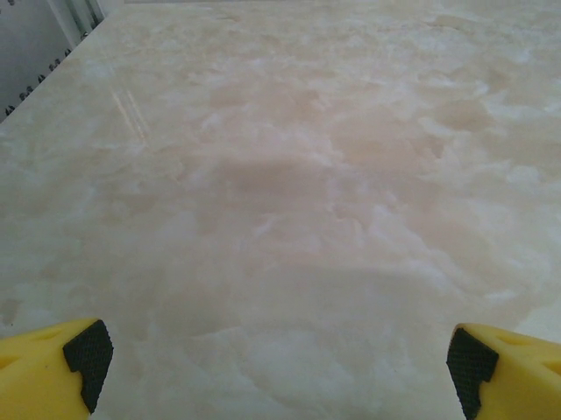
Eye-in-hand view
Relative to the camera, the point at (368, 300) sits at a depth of 16.0 centimetres.
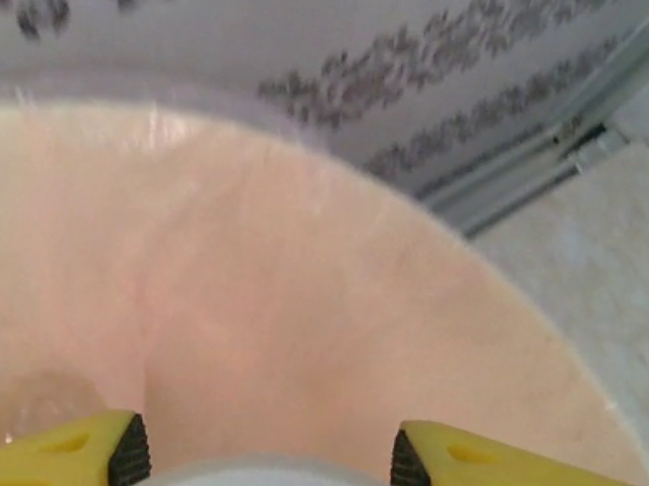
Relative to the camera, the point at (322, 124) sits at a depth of 32.0 centimetres.
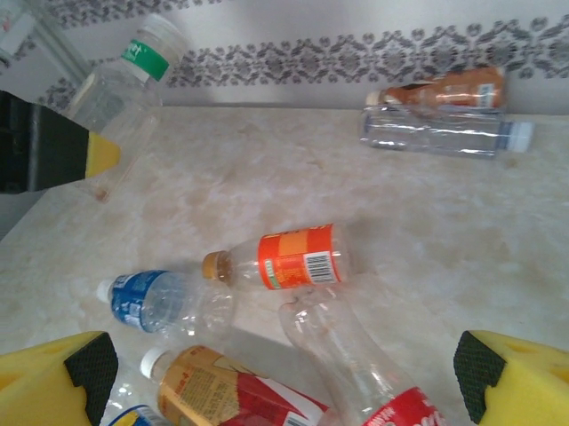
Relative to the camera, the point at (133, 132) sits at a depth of 29.2 centimetres.
